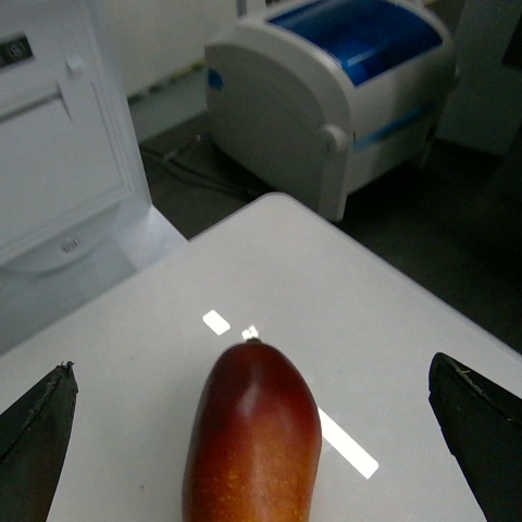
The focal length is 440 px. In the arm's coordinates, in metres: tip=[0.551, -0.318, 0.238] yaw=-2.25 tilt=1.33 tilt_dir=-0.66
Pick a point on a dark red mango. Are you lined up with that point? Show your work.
Dark red mango: pixel (255, 451)
Spot straight below the gripper: (259, 516)
Offset right in the picture ≈ 0.001 m
Offset up in the picture ≈ 0.025 m
Picture right, in the arm's axes = (cos(yaw), sin(yaw)) = (cos(-2.25), sin(-2.25)) = (-0.628, -0.778)
Picture up, in the arm's axes = (-sin(yaw), cos(yaw)) = (0.778, -0.628)
Move = offset right × picture right + offset up × picture up = 0.001 × (-0.628, -0.778) + 0.025 × (0.778, -0.628) = (0.019, -0.016) m
Goal = tip + move = (0.551, -0.318) + (0.019, -0.016) = (0.570, -0.334) m
Length of the move = √(0.019² + (-0.016)²) = 0.025 m
Lined up (within 0.02 m)? 0.025 ≥ 0.02, so no
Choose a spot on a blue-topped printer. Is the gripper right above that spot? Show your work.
Blue-topped printer: pixel (326, 91)
Spot straight below the gripper: (259, 516)
Offset right in the picture ≈ 0.084 m
Offset up in the picture ≈ 0.302 m
Picture right, in the arm's axes = (cos(yaw), sin(yaw)) = (cos(-2.25), sin(-2.25)) = (-0.628, -0.778)
Picture up, in the arm's axes = (-sin(yaw), cos(yaw)) = (0.778, -0.628)
Move = offset right × picture right + offset up × picture up = 0.084 × (-0.628, -0.778) + 0.302 × (0.778, -0.628) = (0.182, -0.255) m
Goal = tip + move = (0.551, -0.318) + (0.182, -0.255) = (0.733, -0.573) m
Length of the move = √(0.182² + (-0.255)²) = 0.313 m
Lined up (within 0.02 m)? 0.313 ≥ 0.02, so no
